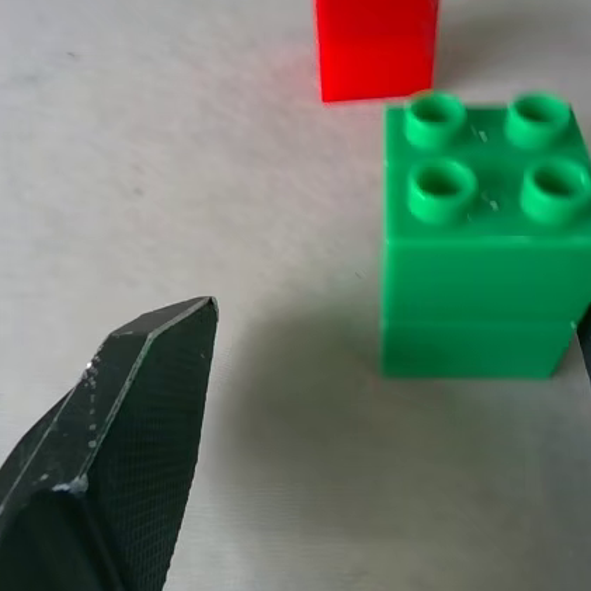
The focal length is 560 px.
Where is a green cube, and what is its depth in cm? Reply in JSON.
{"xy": [501, 237], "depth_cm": 7.8}
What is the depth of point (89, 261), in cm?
12.7
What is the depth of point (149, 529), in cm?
6.9
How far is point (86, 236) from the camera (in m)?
0.13
